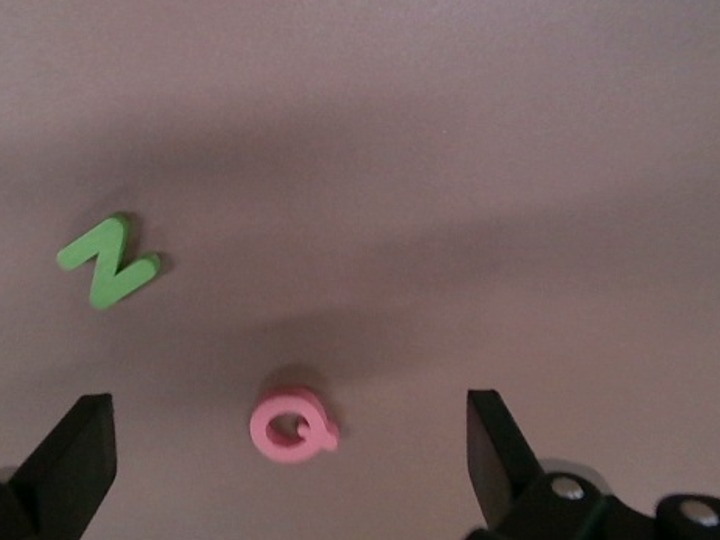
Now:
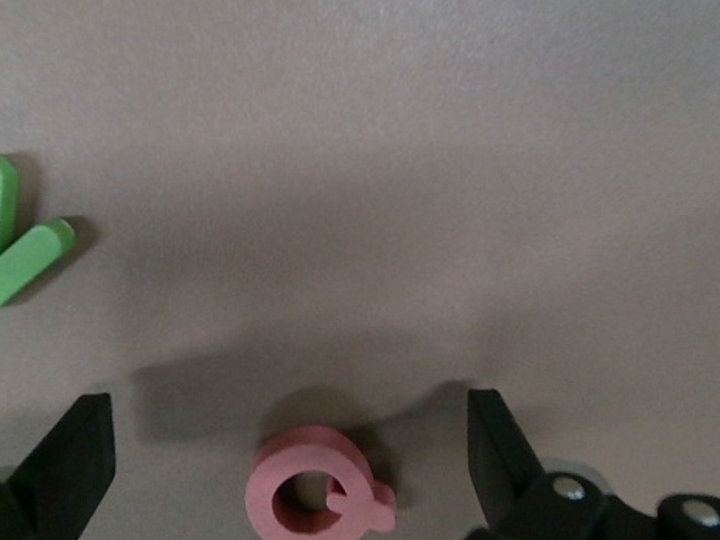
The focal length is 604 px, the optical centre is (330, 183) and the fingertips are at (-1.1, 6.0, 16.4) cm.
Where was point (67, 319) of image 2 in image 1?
[153, 311]
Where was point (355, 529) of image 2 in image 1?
[313, 448]
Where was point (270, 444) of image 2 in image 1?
[267, 393]
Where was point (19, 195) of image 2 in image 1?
[131, 238]
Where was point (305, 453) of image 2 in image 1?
[286, 400]
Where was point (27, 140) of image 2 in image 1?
[138, 205]
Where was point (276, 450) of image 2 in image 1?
[269, 397]
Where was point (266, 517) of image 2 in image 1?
[262, 437]
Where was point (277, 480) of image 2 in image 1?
[269, 416]
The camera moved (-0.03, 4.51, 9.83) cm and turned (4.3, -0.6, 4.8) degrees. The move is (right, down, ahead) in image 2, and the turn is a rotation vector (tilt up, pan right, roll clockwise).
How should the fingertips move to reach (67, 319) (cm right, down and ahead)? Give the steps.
Same point in image 1: (153, 311)
Lens distortion: small
With the camera's turn undone = (153, 311) rotated by (-4.3, 0.6, -4.8) degrees = (170, 373)
Disparity in x = 170 - 67 = 103 px
Pixels from centre = 170 - 330 = -160 px
Depth = (focal length * move right - pixels from centre * move ahead) / disparity = (604 * (-0.03) - (-160) * 9.83) / 103 = (-18.12 - (-1572.8)) / 103 = 1554.68 / 103 = 15.1 cm
Right of the camera = (x - centre x) * depth / focal length = (67 - 330) * 15.1 / 604 = -6.6 cm
Down from the camera = (y - centre y) * depth / focal length = (319 - 183) * 15.1 / 604 = 3.4 cm
Offset = (right, down, depth) - fingertips = (-6.6, 3.4, 15.1) - (-1.1, 6.0, 16.4) = (-5.5, -2.6, -1.3) cm
Between the fingers? no
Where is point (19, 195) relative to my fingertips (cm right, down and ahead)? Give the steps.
Same point in image 1: (131, 238)
Lens distortion: small
With the camera's turn undone = (131, 238) rotated by (-4.3, 0.6, -4.8) degrees = (143, 300)
Disparity in x = 143 - 19 = 124 px
Pixels from centre = 143 - 330 = -187 px
Depth = (focal length * move right - pixels from centre * move ahead) / disparity = (604 * (-0.03) - (-187) * 9.83) / 124 = (-18.12 - (-1838.21)) / 124 = 1820.09 / 124 = 14.7 cm
Right of the camera = (x - centre x) * depth / focal length = (19 - 330) * 14.7 / 604 = -7.6 cm
Down from the camera = (y - centre y) * depth / focal length = (195 - 183) * 14.7 / 604 = 0.3 cm
Offset = (right, down, depth) - fingertips = (-7.6, 0.3, 14.7) - (-1.1, 6.0, 16.4) = (-6.5, -5.7, -1.7) cm
Between the fingers? no
